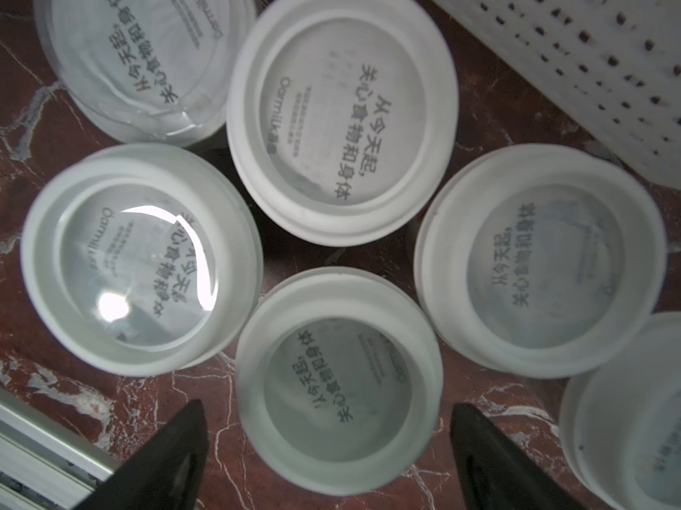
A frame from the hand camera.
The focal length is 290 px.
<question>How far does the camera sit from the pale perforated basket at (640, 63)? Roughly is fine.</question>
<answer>The distance from the camera to the pale perforated basket at (640, 63) is 87 millimeters.</answer>
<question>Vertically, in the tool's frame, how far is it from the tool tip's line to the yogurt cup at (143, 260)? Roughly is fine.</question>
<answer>The vertical component of the yogurt cup at (143, 260)'s offset from the gripper axis, in the wrist image, is 41 millimeters up.</answer>
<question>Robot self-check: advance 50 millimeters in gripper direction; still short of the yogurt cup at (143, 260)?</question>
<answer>No.</answer>
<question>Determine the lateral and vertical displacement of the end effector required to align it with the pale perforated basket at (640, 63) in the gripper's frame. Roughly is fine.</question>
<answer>The alignment correction needed for the pale perforated basket at (640, 63) in the gripper frame is 92 millimeters right and 96 millimeters up.</answer>
